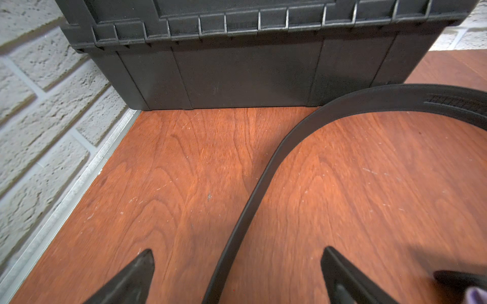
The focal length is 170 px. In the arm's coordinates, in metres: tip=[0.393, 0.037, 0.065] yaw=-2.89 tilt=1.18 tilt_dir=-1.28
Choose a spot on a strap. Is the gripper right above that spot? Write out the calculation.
Strap: at (399, 100)
Spot straight below the gripper: (246, 272)
Error right in the picture ≈ 0.207 m
Error up in the picture ≈ 0.173 m
Picture right, in the arm's axes = (cos(yaw), sin(yaw)) = (cos(-2.89), sin(-2.89)) = (-0.969, -0.249)
Picture up, in the arm's axes = (-sin(yaw), cos(yaw)) = (0.249, -0.969)
Move = error right × picture right + error up × picture up = 0.207 × (-0.969, -0.249) + 0.173 × (0.249, -0.969) = (-0.158, -0.219) m
Target = tip + move = (0.393, 0.037) + (-0.158, -0.219) = (0.235, -0.182) m
Length of the move = √((-0.158)² + (-0.219)²) = 0.270 m
Lined up (within 0.02 m)? 0.270 ≥ 0.02, so no
